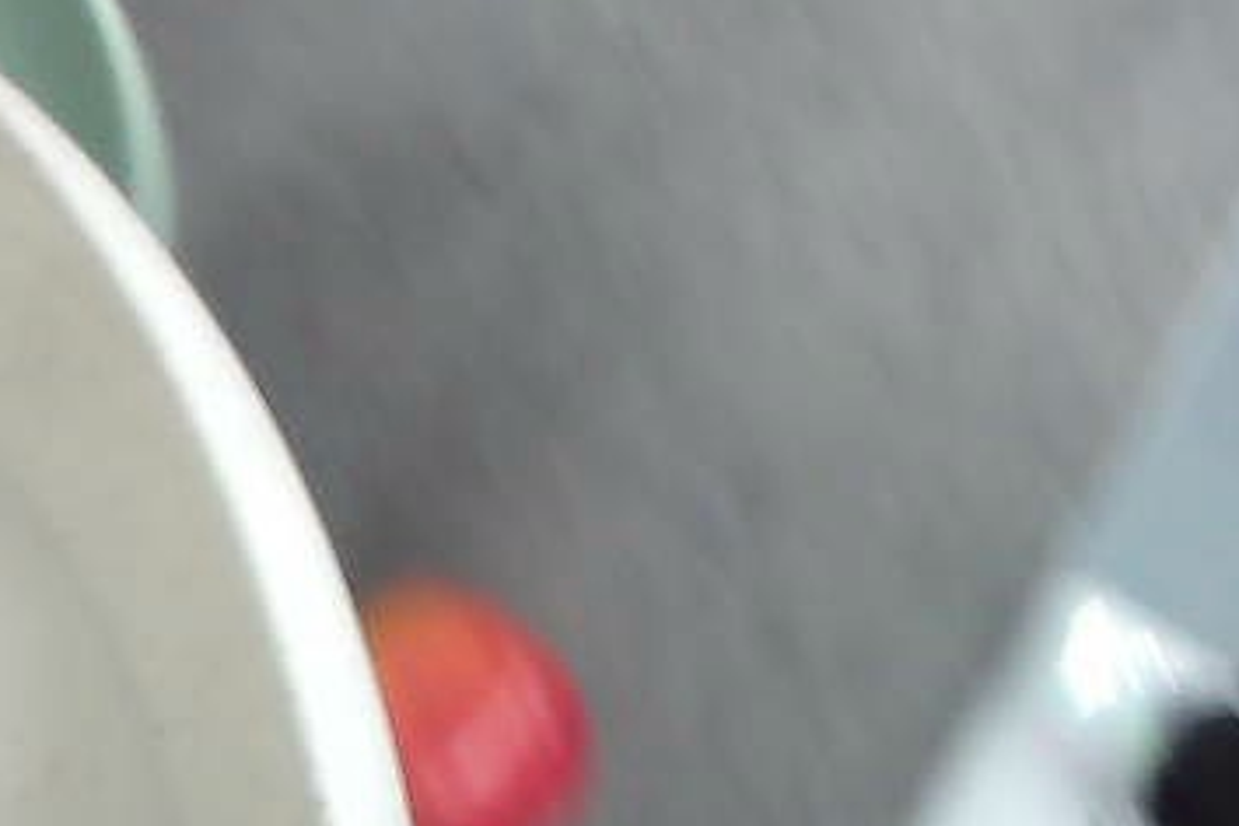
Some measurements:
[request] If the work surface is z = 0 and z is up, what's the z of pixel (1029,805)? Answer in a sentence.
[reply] Its height is 0 mm.
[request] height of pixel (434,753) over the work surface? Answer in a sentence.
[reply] It's 67 mm up.
